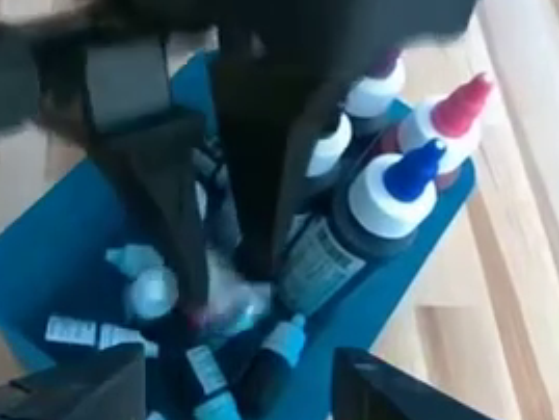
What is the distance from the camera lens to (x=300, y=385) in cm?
28.8

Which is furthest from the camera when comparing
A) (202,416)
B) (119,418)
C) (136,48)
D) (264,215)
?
(202,416)

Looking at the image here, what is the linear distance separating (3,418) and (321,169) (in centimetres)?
19.4

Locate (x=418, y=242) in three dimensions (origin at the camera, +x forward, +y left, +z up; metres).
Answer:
(0.273, -0.053, -0.013)

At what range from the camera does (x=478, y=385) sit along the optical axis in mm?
326

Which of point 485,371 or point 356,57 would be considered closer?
point 356,57

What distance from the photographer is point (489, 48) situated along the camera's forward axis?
1.462 ft

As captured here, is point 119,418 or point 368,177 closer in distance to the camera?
point 119,418

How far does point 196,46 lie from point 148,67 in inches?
0.84

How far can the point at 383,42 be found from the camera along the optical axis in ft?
0.450

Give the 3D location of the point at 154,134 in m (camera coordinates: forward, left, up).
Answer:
(0.170, 0.032, 0.019)

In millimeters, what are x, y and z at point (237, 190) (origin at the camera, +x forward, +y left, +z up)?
(229, 15, 6)

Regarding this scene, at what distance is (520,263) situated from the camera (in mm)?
370

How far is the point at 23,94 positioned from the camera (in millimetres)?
142

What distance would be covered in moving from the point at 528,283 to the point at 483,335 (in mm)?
44

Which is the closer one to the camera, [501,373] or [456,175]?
[456,175]

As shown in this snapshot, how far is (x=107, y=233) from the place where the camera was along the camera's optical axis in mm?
296

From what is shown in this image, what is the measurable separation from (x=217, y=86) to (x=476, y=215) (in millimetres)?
201

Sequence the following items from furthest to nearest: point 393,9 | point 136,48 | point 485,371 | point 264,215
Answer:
point 485,371 > point 264,215 > point 136,48 > point 393,9

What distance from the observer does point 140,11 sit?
0.164m

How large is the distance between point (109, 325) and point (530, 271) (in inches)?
8.72

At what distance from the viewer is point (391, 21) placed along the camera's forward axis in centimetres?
13.5

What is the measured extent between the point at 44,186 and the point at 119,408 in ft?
0.802
